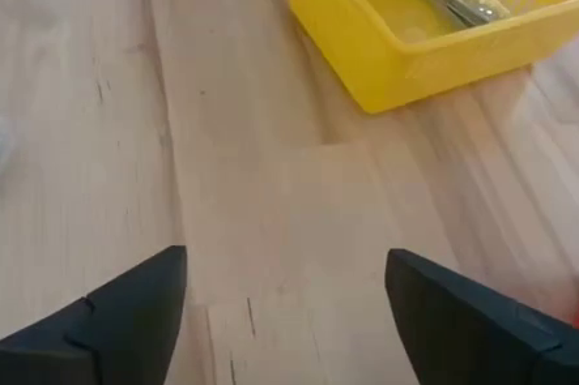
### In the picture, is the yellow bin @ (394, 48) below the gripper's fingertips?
no

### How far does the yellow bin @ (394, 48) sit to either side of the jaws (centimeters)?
right: 4.2

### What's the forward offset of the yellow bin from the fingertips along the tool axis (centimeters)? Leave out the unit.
7.3

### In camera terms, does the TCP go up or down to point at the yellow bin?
up

